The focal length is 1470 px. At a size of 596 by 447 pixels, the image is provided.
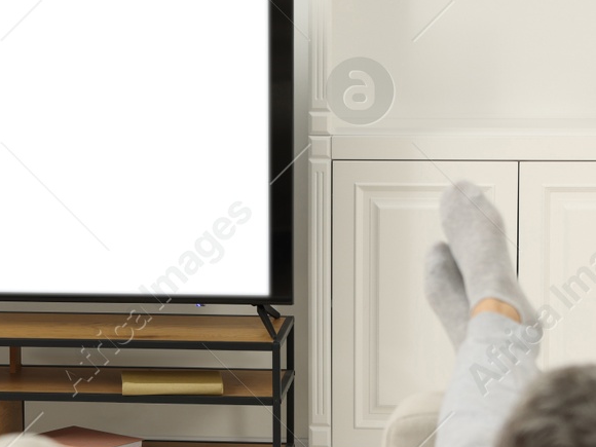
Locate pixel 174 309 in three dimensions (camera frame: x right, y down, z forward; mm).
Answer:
(-298, 207, 3533)

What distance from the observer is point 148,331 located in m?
3.41

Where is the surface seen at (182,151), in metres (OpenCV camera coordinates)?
(-0.27, -0.16, 3.38)

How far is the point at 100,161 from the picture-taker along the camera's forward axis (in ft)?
11.1

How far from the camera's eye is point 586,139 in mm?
3466

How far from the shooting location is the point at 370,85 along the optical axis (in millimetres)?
3691

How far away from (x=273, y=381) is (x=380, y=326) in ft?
1.15

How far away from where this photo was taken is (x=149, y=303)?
352cm

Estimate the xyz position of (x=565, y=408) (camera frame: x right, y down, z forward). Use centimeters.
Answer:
(20, 14, 115)

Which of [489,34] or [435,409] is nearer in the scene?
[435,409]

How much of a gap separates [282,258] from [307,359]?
39 centimetres

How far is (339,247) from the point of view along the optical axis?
3498 millimetres

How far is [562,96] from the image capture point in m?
3.75

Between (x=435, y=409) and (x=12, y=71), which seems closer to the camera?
(x=435, y=409)

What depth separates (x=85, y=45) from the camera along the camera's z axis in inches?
132

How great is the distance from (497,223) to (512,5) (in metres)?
1.68

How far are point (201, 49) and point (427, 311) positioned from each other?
2.66 ft

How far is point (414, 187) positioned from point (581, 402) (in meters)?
2.35

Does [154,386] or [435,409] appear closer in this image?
[435,409]

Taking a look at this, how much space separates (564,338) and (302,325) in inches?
25.7

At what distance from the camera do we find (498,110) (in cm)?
374
